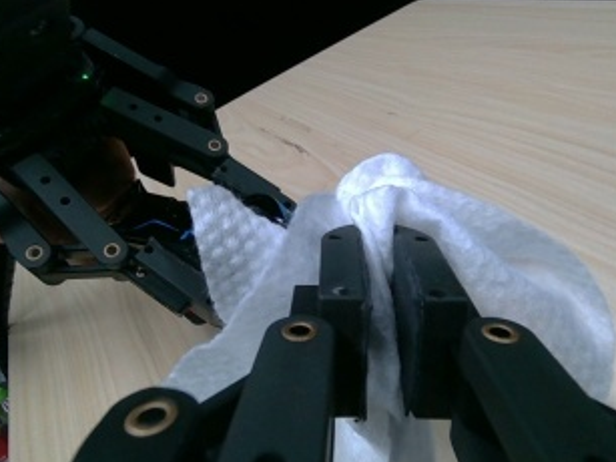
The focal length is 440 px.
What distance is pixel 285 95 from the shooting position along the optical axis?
50.0cm

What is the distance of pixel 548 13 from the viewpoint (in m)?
0.44

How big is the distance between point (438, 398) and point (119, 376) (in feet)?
0.75

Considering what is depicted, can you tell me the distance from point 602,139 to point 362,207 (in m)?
0.23

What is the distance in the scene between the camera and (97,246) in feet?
0.47

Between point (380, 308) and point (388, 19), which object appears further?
point (388, 19)

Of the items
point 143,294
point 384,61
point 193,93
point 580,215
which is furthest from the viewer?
point 384,61

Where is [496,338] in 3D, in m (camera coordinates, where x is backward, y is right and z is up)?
(-0.064, 0.028, -0.016)

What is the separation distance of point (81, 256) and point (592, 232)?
0.23 meters

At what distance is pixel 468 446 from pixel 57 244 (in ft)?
0.46

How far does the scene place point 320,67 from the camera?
0.53 metres

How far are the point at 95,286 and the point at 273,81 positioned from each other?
1.098 feet

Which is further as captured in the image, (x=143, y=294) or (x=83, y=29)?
(x=143, y=294)

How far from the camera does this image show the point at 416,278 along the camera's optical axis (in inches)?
3.08

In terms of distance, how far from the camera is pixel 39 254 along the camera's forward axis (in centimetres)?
14.5

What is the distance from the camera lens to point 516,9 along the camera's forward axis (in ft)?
1.55

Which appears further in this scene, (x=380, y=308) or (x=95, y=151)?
(x=95, y=151)

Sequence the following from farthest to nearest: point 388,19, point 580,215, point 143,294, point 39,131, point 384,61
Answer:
point 388,19, point 384,61, point 143,294, point 580,215, point 39,131

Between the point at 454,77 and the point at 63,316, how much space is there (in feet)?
1.24

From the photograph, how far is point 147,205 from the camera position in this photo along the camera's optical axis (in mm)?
207

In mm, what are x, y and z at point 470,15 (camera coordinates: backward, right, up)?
(-502, 192, 255)

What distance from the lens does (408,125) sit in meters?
0.36

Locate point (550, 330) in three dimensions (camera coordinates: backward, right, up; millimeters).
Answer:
(-96, 55, -23)
